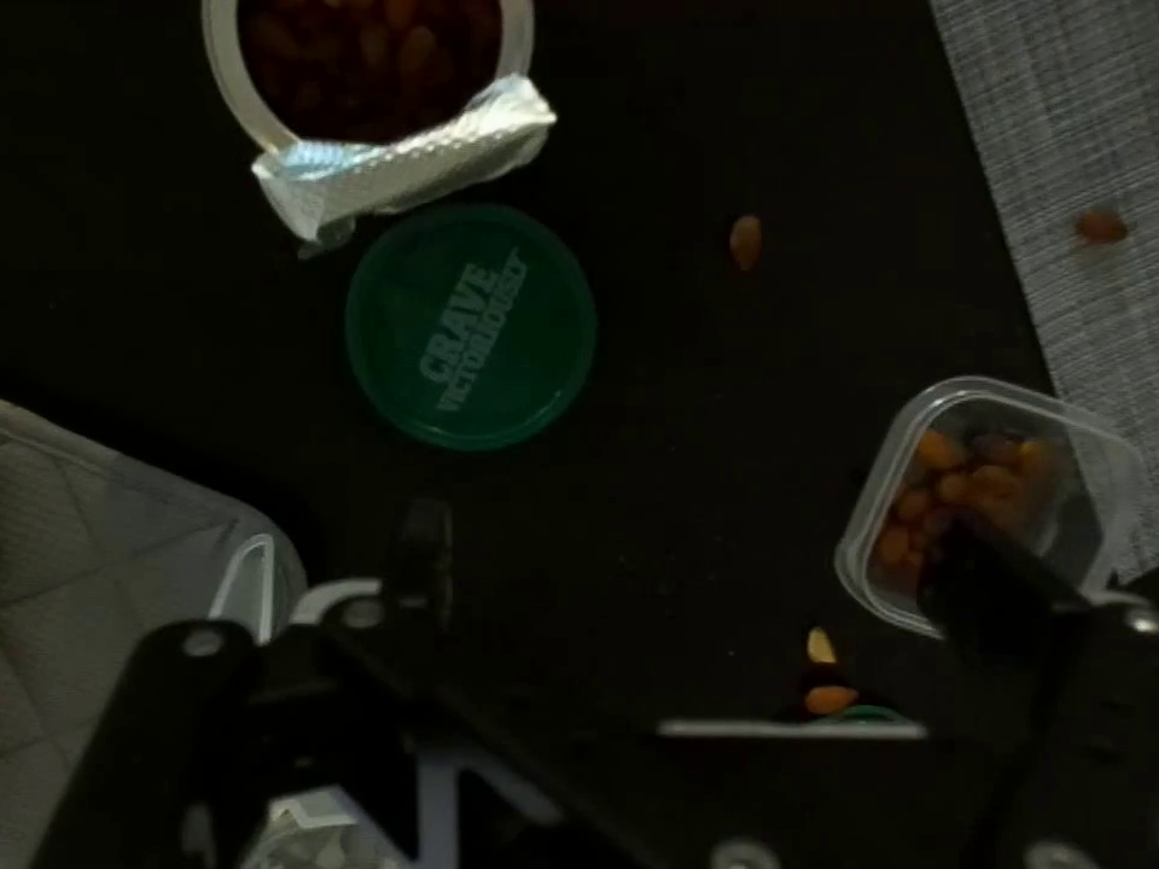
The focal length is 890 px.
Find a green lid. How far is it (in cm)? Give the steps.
Pixel: (472, 326)
Endpoints: (351, 367), (591, 288)
Size in pixels = sqrt((591 - 351)^2 + (367 - 288)^2) = 253 px
True size: about 8.8 cm
Distance = focal length * true size / size in pixels = 890 * 8.8 / 253 = 31.0 cm
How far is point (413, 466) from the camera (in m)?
0.328
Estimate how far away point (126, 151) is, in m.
0.298
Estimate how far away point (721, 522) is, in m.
0.334
